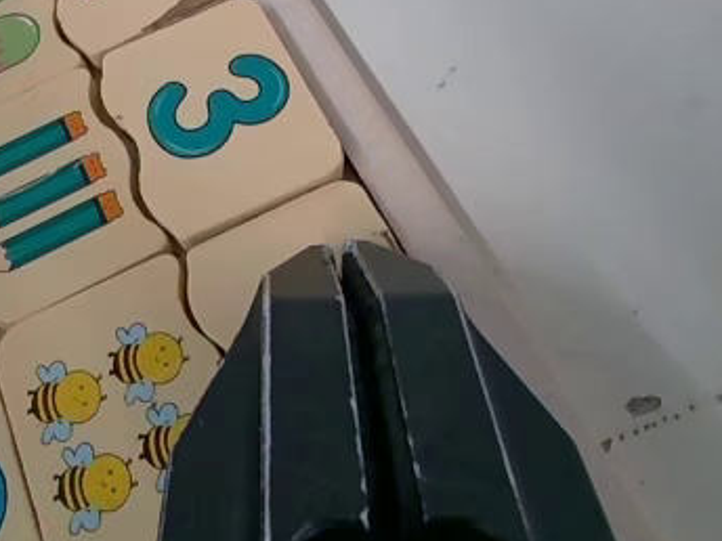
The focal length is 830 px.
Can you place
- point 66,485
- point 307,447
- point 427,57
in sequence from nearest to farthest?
point 307,447
point 66,485
point 427,57

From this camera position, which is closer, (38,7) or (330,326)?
(330,326)

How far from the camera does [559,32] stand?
12.6cm

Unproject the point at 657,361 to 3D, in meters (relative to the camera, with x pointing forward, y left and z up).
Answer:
(0.106, -0.036, -0.011)

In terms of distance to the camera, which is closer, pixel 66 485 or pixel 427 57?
pixel 66 485

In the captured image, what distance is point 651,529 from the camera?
0.10 meters

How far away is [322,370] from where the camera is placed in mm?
74

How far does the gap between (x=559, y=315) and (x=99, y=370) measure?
59 millimetres

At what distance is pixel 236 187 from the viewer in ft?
0.38

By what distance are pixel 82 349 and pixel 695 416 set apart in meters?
0.08

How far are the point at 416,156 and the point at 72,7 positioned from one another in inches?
2.43

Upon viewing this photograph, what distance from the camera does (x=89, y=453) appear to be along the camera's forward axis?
0.10 metres

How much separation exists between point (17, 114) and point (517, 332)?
0.262 ft

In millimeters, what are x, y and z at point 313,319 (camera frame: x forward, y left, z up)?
(84, 5, -5)

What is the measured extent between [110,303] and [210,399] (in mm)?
40

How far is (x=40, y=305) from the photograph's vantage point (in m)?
0.11

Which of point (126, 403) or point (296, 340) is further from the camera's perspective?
point (126, 403)

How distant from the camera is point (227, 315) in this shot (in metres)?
0.11

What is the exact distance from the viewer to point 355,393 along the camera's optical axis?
0.07 m

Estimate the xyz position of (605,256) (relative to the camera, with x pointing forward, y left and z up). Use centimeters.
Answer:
(11.2, -3.1, 0.2)

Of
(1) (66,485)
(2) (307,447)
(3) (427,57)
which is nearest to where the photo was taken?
(2) (307,447)

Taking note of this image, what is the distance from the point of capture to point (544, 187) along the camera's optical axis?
0.380 ft

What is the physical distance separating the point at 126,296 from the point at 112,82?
0.115 ft
